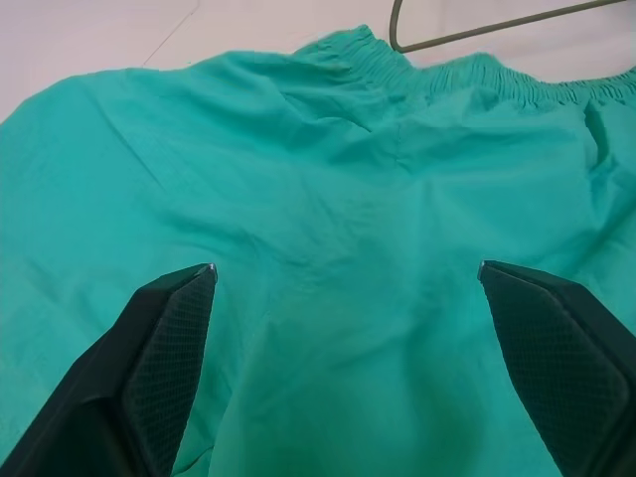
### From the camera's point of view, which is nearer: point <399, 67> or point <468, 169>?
point <468, 169>

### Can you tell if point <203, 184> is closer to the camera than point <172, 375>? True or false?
false

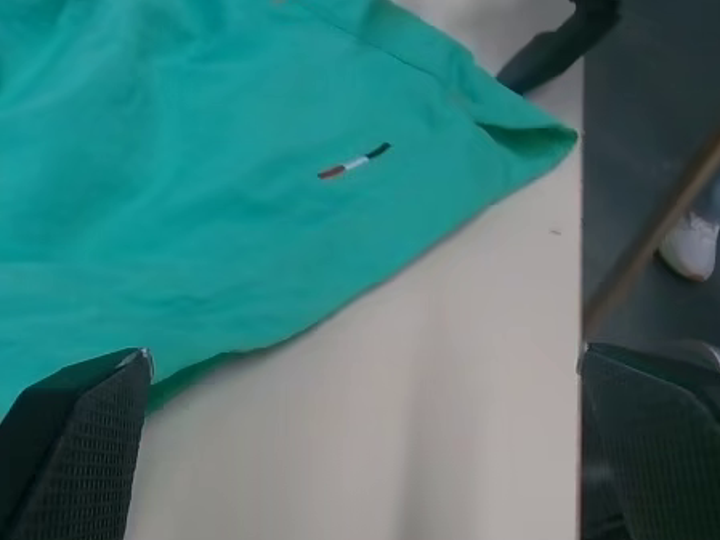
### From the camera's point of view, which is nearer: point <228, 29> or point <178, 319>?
point <178, 319>

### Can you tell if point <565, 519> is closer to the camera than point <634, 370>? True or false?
false

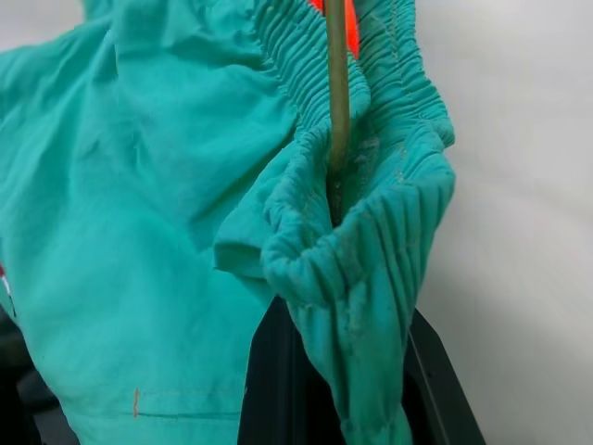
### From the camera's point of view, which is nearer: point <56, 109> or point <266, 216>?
point <266, 216>

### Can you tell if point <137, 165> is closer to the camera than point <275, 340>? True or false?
false

